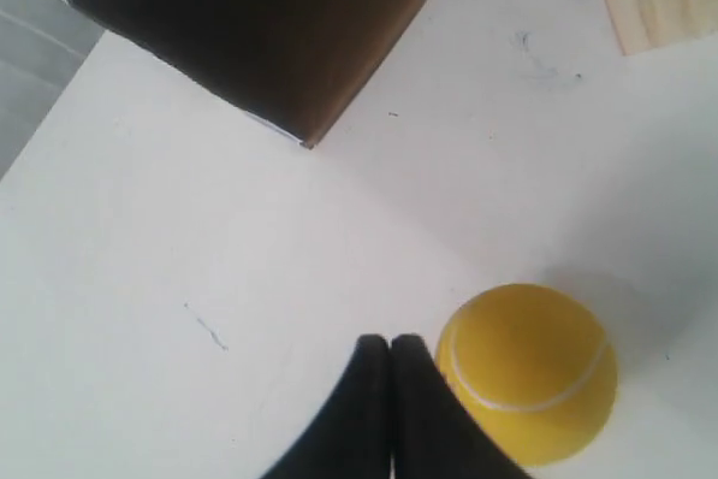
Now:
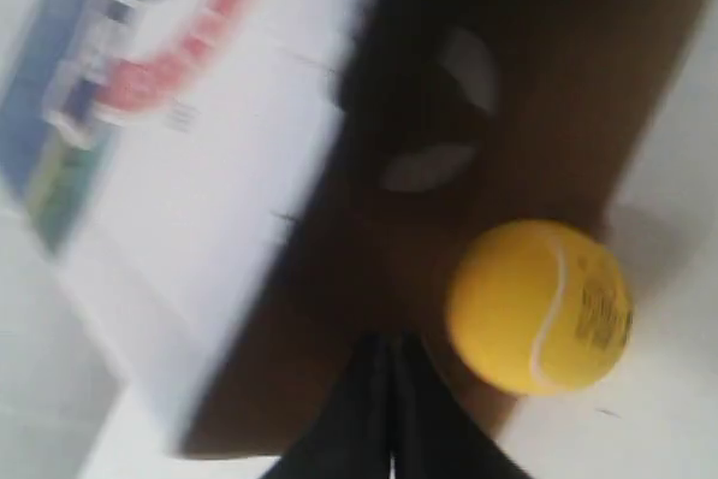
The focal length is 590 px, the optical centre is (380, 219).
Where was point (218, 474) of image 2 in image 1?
[110, 194]
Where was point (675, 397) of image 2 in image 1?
[442, 97]
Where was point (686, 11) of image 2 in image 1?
out of view
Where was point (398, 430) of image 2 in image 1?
on the gripper
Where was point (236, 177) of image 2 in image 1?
out of view
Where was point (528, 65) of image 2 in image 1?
out of view
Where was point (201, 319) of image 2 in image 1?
out of view
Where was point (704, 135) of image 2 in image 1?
out of view
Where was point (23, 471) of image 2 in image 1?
out of view
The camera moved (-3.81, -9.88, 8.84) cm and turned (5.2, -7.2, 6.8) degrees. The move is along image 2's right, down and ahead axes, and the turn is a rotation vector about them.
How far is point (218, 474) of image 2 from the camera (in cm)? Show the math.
Same point in image 1: (110, 194)
Lens distortion: small
Corrected for the turn = (110, 194) rotated by (-5.2, 7.2, -6.8) degrees = (197, 274)
Parallax in y = 274 − 474 = -200 px
Pixels from centre = 274 − 219 = 55 px
Depth = (focal length × move down − pixels from centre × move ahead) ÷ parallax = (590 × (-9.88) − 55 × 8.84) ÷ (-200) = (-5829.2 − 486.2) ÷ (-200) = -6315.4 ÷ (-200) = 31.6 cm
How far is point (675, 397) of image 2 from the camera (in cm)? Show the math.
Same point in image 1: (442, 97)
Lens distortion: small
Corrected for the turn = (442, 97) rotated by (-5.2, 7.2, -6.8) degrees = (505, 139)
Parallax in y = 139 − 397 = -258 px
Pixels from centre = 139 − 219 = -80 px
Depth = (focal length × move down − pixels from centre × move ahead) ÷ parallax = (590 × (-9.88) − (-80) × 8.84) ÷ (-258) = (-5829.2 − (-707.2)) ÷ (-258) = -5122 ÷ (-258) = 19.9 cm
